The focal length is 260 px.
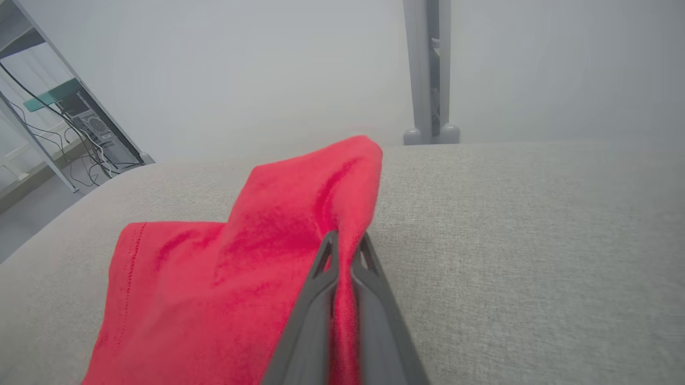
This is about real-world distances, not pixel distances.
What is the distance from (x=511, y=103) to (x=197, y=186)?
526mm

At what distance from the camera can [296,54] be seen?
0.536m

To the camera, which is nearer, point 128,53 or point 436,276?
point 436,276

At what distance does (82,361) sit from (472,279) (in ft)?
0.959

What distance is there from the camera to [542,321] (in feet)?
0.421

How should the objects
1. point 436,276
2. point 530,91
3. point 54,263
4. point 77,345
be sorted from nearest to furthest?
point 436,276
point 77,345
point 54,263
point 530,91

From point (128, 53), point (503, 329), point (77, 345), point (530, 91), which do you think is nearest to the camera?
point (503, 329)

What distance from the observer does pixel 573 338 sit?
0.119 metres

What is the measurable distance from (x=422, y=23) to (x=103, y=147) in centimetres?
161.8

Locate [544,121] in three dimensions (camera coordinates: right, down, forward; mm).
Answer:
(355, -160, 458)

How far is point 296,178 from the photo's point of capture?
0.439 ft

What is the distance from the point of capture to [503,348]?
0.124 meters

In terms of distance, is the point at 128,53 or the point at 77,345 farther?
the point at 128,53

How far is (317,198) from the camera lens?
0.123 meters

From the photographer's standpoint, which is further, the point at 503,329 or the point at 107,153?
the point at 107,153

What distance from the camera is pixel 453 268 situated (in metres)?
0.166

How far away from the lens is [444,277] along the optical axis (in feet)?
0.532

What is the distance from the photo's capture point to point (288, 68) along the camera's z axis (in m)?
0.561

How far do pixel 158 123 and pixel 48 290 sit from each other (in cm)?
67.2

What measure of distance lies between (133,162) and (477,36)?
65.30 inches

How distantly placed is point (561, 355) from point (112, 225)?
0.453 metres

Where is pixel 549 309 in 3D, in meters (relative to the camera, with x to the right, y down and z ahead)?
(0.105, 0.050, 0.132)

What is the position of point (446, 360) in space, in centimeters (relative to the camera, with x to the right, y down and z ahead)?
(5.1, 7.3, 12.8)
